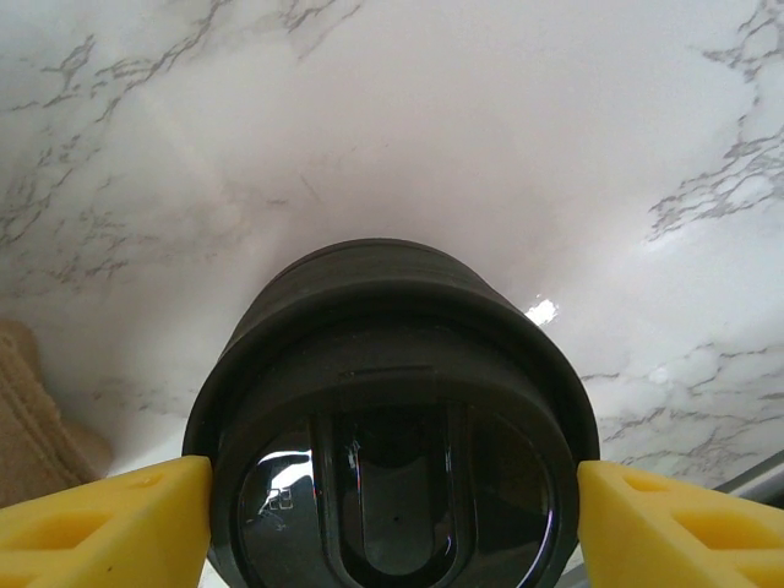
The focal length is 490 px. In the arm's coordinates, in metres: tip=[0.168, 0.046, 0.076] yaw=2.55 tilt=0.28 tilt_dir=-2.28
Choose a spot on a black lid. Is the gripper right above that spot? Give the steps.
Black lid: pixel (392, 355)
Going straight down, the gripper lands at: (394, 481)
Error right in the picture ≈ 0.000 m
Error up in the picture ≈ 0.025 m
Picture right, in the arm's axes = (cos(yaw), sin(yaw)) = (cos(2.55), sin(2.55)) = (-0.830, 0.558)
Picture up, in the arm's axes = (-sin(yaw), cos(yaw)) = (-0.558, -0.830)
Move = error right × picture right + error up × picture up = 0.000 × (-0.830, 0.558) + 0.025 × (-0.558, -0.830) = (-0.014, -0.021) m
Target = tip + move = (0.168, 0.046) + (-0.014, -0.021) = (0.154, 0.025) m
Length of the move = √((-0.014)² + (-0.021)²) = 0.025 m
Lined up (within 0.02 m)? 0.025 ≥ 0.02, so no
